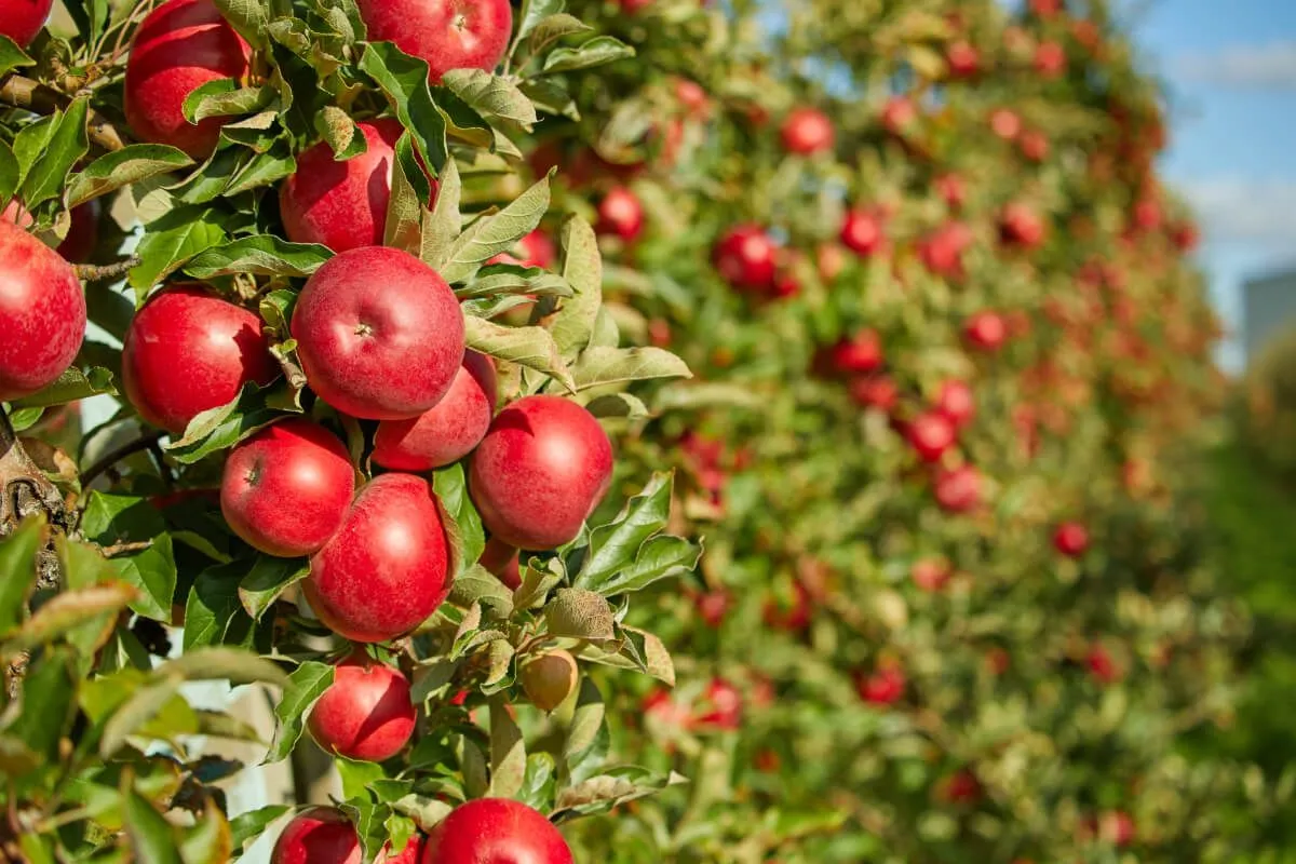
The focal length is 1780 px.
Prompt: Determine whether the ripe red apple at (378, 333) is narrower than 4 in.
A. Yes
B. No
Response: A. Yes

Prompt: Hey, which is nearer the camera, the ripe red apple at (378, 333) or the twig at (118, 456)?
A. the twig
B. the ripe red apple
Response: B. the ripe red apple

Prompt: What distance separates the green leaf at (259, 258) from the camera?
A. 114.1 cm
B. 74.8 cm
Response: B. 74.8 cm

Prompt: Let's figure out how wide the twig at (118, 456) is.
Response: 0.6 cm

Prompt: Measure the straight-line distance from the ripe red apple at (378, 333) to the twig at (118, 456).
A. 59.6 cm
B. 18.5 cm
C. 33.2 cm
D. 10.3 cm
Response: B. 18.5 cm

